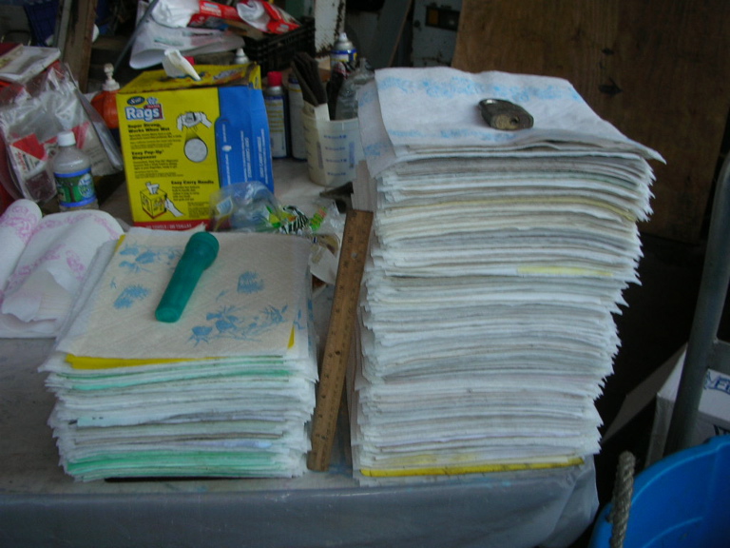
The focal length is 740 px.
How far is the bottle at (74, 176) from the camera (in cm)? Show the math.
Edges: (63, 131), (79, 210)
True span ≈ 16.1 cm
Span in the image = √((79 − 63)² + (210 − 131)²) = 81 px
Distance from the camera = focal length × true span / span in the image = 740 × 16.1 / 81 = 147.1 cm
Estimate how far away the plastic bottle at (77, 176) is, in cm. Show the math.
Edges: (63, 131), (79, 210)
True span ≈ 16.1 cm
Span in the image = √((79 − 63)² + (210 − 131)²) = 81 px
Distance from the camera = focal length × true span / span in the image = 740 × 16.1 / 81 = 147.1 cm
